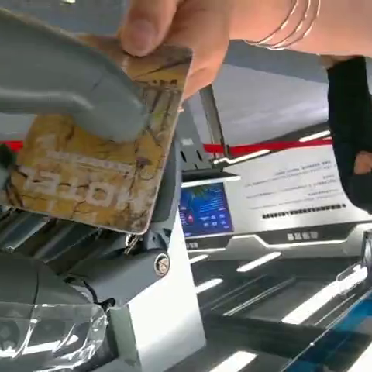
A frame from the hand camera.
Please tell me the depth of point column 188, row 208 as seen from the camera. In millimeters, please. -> Its depth is about 8466 millimeters.
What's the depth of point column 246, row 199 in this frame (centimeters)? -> It's about 803.7 centimeters away.
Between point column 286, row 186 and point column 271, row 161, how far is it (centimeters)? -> Around 61.8 centimeters.
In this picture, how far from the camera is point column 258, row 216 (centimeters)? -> 787.1 centimeters or so.
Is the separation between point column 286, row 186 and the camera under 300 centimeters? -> no
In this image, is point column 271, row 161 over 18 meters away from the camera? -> no
